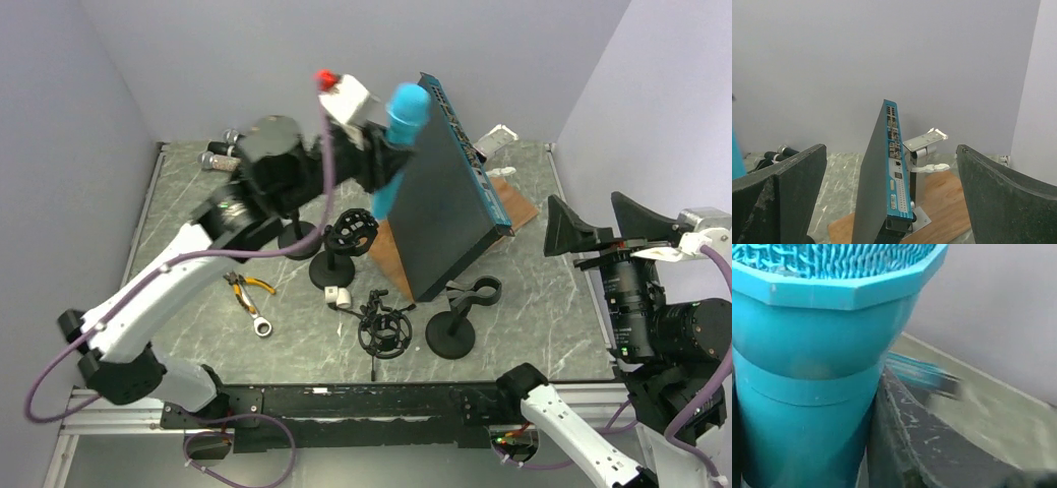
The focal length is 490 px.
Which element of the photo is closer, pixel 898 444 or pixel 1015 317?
pixel 898 444

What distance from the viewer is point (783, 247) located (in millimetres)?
76

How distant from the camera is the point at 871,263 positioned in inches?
3.17

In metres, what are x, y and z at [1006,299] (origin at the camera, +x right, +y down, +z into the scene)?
(0.166, -0.102, 0.761)

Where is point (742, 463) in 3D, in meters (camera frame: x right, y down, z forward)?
(-0.036, 0.023, 0.117)

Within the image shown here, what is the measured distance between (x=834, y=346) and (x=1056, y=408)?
0.765 meters

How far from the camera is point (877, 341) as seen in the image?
9.2cm

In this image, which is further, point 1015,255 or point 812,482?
point 1015,255

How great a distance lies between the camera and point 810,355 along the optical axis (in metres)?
0.088

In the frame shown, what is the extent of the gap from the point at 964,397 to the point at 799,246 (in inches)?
28.44

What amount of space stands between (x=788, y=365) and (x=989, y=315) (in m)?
0.728

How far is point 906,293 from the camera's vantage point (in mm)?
86

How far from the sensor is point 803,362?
90mm

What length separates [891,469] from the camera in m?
0.089

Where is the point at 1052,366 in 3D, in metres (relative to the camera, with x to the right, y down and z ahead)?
(0.240, -0.002, 0.802)

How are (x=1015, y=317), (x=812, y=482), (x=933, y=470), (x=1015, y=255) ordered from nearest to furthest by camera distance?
(x=933, y=470) < (x=812, y=482) < (x=1015, y=255) < (x=1015, y=317)

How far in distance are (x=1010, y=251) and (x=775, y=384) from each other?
65.6cm

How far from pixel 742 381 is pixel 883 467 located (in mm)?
33

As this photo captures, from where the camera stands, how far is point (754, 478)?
116 mm

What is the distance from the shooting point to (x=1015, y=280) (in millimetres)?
732

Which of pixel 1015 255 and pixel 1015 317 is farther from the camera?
pixel 1015 317

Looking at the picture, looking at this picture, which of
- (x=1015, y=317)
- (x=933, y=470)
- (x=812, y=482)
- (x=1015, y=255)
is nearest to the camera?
(x=933, y=470)
